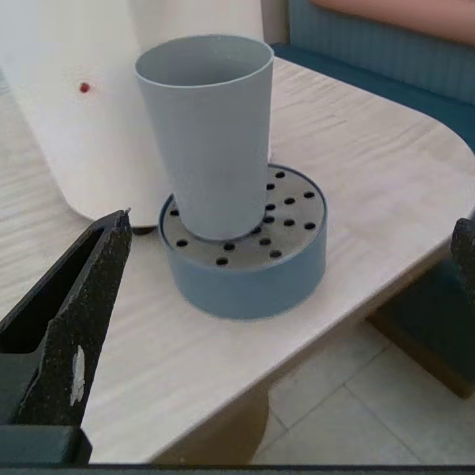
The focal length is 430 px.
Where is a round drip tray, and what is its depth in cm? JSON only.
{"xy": [252, 283], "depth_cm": 27.5}
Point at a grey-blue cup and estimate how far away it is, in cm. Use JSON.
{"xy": [216, 146], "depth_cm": 23.7}
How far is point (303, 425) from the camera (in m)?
0.954
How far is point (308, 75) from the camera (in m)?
0.581
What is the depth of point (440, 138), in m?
0.445
